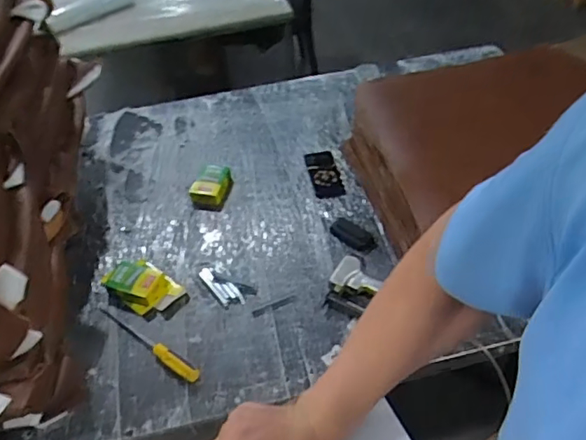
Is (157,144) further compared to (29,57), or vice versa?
(157,144)

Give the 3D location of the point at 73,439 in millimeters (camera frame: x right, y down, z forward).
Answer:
(-396, 397, 972)

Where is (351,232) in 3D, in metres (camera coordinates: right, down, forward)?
(0.135, 0.030, 1.253)

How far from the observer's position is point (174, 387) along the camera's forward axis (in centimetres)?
102.9

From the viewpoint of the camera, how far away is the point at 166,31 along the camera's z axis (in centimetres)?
228.0

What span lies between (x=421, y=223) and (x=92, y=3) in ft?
5.50

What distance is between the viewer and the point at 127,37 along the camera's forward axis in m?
2.28

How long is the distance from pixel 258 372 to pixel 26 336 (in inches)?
17.01

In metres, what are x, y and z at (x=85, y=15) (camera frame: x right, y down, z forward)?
(-0.826, -0.816, 2.204)

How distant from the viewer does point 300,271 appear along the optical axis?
1.21m

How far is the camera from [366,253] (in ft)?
4.02

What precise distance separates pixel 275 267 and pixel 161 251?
27.8 centimetres

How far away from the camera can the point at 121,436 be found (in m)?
0.97

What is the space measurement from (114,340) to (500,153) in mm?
1000

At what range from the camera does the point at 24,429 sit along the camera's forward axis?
0.98m

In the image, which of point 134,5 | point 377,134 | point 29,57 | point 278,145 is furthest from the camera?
point 134,5

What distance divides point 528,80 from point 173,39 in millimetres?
1481

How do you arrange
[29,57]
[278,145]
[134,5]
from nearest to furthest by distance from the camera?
[29,57] < [278,145] < [134,5]

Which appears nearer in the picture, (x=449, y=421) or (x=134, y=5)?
(x=449, y=421)

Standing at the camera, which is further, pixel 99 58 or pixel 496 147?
pixel 99 58

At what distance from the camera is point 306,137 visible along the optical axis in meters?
1.54

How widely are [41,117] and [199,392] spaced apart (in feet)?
2.15

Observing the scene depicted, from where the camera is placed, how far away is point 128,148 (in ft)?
5.08
